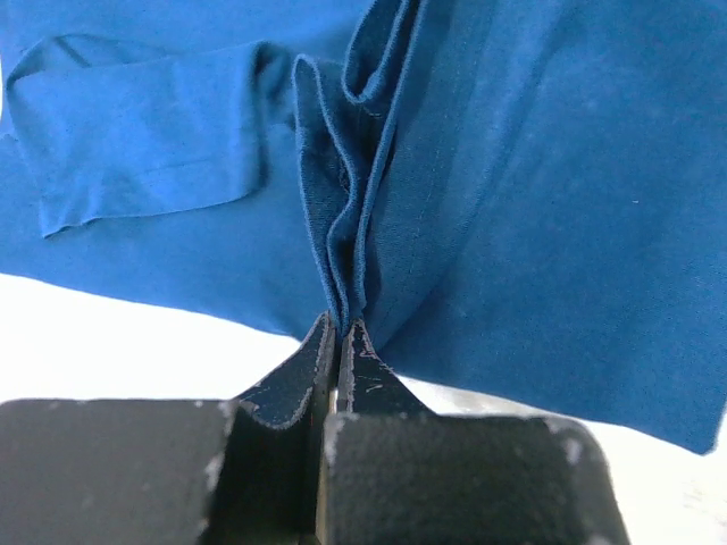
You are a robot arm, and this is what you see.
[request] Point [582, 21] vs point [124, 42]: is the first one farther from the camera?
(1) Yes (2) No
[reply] (2) No
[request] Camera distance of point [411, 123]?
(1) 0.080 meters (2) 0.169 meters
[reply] (2) 0.169 meters
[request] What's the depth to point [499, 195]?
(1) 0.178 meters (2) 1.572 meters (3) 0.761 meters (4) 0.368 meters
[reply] (1) 0.178 meters
